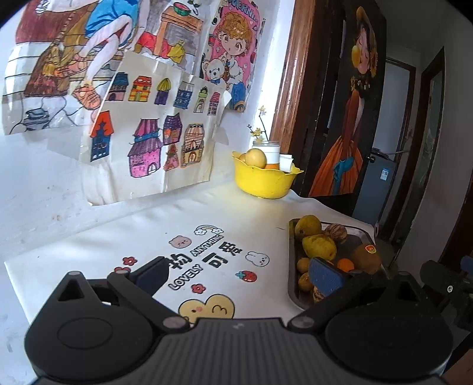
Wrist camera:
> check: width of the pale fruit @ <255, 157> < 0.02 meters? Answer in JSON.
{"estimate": false}
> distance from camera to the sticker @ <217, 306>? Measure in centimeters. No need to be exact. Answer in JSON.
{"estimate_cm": 25}
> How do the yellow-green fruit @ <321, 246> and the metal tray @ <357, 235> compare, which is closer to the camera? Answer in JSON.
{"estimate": "yellow-green fruit"}
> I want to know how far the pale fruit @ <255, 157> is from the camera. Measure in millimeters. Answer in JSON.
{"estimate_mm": 550}
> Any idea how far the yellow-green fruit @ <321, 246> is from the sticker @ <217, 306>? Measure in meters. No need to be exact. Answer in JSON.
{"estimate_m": 0.20}
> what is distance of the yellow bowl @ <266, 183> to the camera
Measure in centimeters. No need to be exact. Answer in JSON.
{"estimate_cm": 59}
